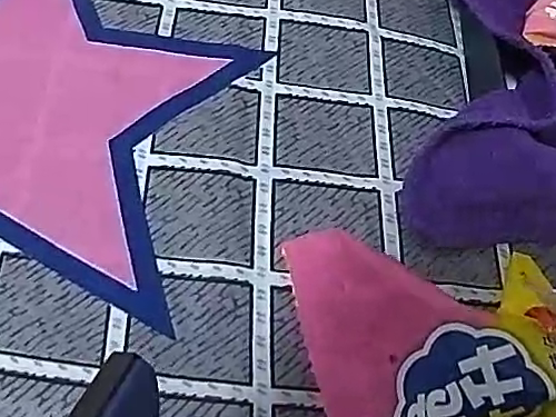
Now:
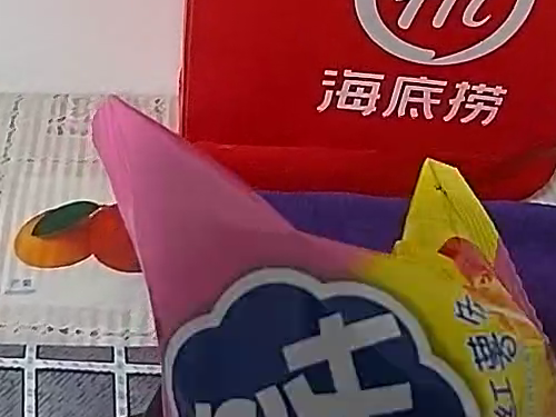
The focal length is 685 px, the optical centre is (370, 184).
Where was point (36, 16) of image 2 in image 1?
out of view
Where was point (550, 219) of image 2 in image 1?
out of view
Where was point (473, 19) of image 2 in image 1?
out of view
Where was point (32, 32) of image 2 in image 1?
out of view
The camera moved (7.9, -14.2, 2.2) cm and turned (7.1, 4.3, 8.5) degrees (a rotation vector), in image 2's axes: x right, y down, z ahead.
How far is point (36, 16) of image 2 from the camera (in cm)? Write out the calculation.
Match in image 1: out of view, so can't triangulate
Estimated depth ≈ 37.6 cm
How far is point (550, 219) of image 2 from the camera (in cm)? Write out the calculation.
Match in image 1: out of view, so can't triangulate
Estimated depth ≈ 38.7 cm
